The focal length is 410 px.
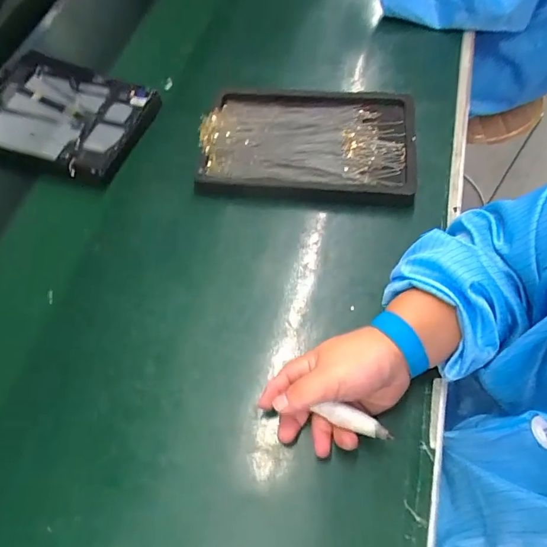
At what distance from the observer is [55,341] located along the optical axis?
417mm

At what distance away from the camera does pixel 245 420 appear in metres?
0.37

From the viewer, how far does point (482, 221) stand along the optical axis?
1.180ft

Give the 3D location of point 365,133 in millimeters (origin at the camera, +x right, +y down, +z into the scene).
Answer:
(107, -162, 479)

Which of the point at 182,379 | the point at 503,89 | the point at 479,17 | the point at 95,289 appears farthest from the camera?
the point at 503,89

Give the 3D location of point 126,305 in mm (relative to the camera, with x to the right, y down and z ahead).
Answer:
(-149, 33, 422)

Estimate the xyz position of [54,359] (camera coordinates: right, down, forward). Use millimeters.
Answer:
(-216, 84, 408)

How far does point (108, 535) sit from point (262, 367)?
0.18 meters

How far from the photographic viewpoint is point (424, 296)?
1.100 ft

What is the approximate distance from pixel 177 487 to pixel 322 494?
4.75 inches

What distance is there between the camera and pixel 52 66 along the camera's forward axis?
24.38 inches

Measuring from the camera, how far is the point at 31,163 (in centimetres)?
55.2

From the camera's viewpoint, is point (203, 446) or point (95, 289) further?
point (95, 289)

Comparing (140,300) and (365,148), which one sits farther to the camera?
(365,148)

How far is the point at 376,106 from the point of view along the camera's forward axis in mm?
498

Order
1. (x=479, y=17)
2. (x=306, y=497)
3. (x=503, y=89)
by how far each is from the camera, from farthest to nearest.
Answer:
(x=503, y=89), (x=479, y=17), (x=306, y=497)

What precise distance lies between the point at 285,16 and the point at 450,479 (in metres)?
0.80

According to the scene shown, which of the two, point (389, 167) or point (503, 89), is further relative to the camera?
point (503, 89)

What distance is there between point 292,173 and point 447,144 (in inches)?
7.22

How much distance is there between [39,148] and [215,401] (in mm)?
394

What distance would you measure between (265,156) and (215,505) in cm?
35.9

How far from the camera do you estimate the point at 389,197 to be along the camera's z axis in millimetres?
446

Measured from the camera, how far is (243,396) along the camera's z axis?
38.2cm
